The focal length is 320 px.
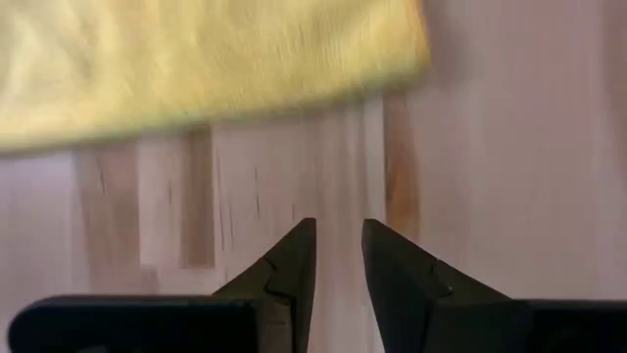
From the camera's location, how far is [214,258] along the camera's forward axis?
16.6 centimetres

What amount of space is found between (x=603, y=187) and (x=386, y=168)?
0.098 meters

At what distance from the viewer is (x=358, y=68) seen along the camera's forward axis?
15.0cm

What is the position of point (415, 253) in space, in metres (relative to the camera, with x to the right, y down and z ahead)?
(0.025, 0.018, 0.079)

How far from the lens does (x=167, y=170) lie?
168 millimetres

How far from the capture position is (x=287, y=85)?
156mm

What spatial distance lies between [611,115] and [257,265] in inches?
6.70

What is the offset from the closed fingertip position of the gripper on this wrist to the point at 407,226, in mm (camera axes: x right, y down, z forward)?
(34, 4, 44)

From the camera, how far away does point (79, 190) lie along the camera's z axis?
0.175m

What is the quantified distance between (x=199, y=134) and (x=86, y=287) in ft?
0.352

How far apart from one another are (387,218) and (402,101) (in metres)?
0.057

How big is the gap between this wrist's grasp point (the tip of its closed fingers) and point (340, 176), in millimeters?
52

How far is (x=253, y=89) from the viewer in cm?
15.7

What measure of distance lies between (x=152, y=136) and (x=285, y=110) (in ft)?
0.242

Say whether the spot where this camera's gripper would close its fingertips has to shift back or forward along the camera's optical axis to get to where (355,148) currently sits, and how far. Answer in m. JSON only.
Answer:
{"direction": "forward", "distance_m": 0.047}

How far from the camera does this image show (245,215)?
0.164 meters

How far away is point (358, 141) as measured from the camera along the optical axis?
0.512ft

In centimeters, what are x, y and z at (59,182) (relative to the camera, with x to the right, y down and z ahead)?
(-14.5, 0.2, 17.6)

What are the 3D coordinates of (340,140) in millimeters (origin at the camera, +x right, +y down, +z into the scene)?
(12, -19, 157)

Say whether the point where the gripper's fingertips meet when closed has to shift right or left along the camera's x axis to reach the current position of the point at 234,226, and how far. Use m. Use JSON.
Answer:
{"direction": "left", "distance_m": 0.052}

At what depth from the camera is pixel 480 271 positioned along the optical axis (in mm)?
149

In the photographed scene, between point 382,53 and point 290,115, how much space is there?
5.3 centimetres
